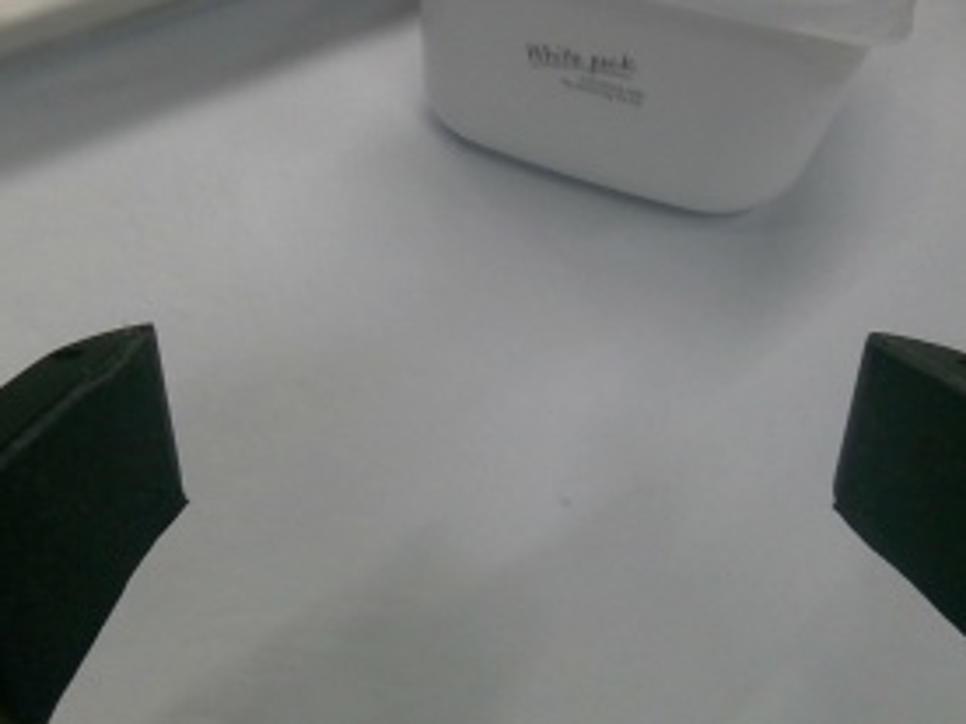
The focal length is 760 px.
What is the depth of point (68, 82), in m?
0.220
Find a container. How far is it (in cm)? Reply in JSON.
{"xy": [659, 75], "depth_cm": 16.7}
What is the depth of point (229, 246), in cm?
18.5
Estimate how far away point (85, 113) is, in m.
0.212
